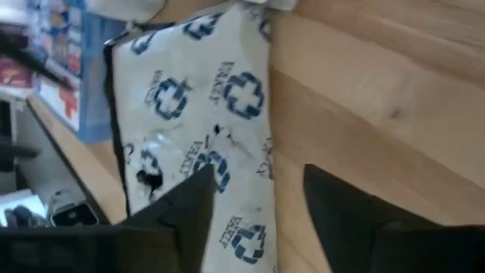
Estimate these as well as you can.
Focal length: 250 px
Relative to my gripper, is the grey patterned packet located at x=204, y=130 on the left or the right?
Left
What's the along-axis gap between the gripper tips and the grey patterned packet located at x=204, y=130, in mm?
32mm
